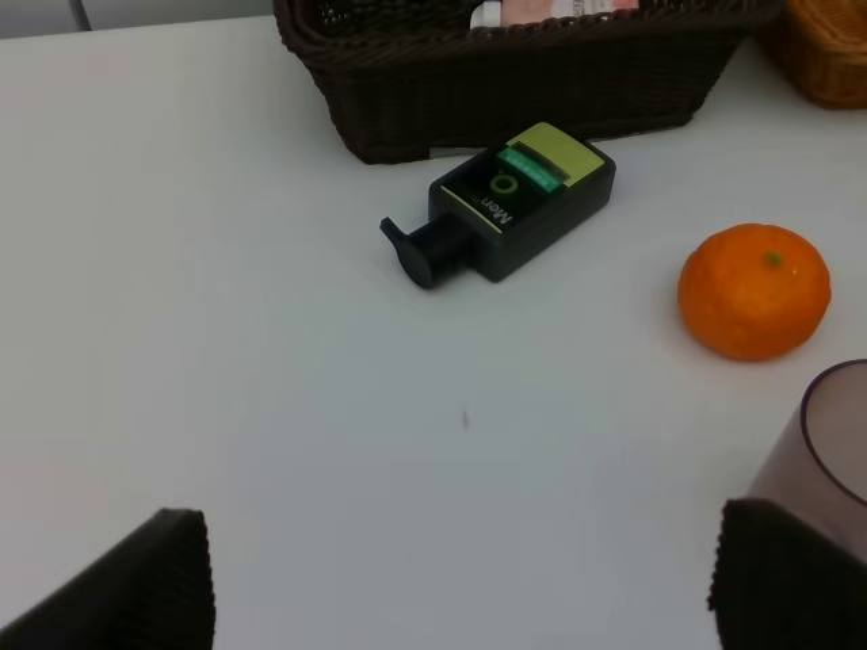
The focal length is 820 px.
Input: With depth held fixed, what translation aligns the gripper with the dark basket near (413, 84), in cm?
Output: 1.6 centimeters left, 1.9 centimeters up
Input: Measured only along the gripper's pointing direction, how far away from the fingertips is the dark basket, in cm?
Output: 39.0 centimeters
